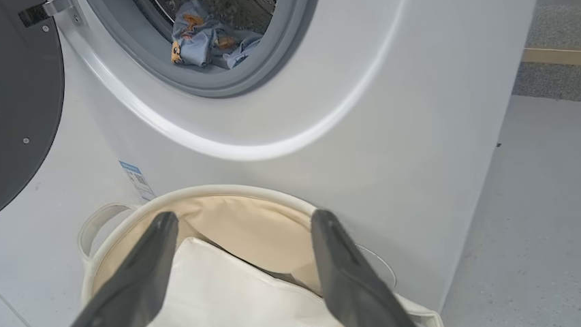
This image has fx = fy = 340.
Q: the spot at column 204, row 16 or the washing machine at pixel column 389, row 97 nearer to camera
A: the washing machine at pixel column 389, row 97
B: the spot at column 204, row 16
A: A
Q: Which of the clothes at pixel column 206, row 41 and the spot at column 370, row 160 is at the greater distance from the camera?
A: the spot at column 370, row 160
B: the clothes at pixel column 206, row 41
A: B
Q: i need the depth for the spot at column 459, row 65
A: 23.4 centimetres
B: 5.3 centimetres
C: 49.3 centimetres
D: 11.1 centimetres
A: A
